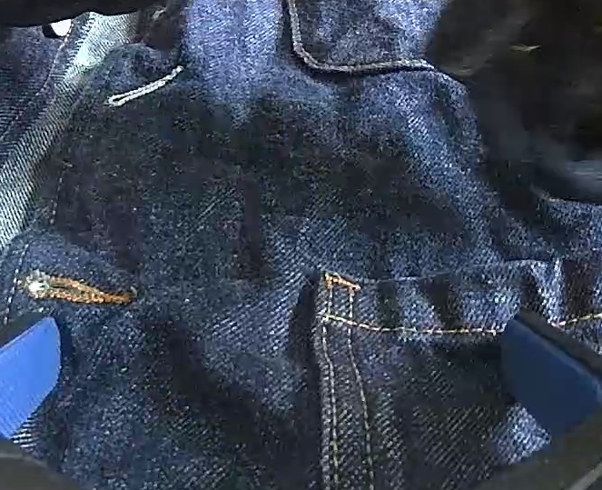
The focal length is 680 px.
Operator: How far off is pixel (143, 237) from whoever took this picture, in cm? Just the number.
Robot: 16.4
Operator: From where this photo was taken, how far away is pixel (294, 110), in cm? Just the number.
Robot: 19.8
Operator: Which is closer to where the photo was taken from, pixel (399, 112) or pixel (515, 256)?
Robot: pixel (515, 256)
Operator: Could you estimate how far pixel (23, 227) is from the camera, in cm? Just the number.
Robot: 16.5
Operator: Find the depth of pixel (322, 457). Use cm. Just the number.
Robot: 12.9
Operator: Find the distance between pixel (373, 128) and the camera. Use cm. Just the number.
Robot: 19.2
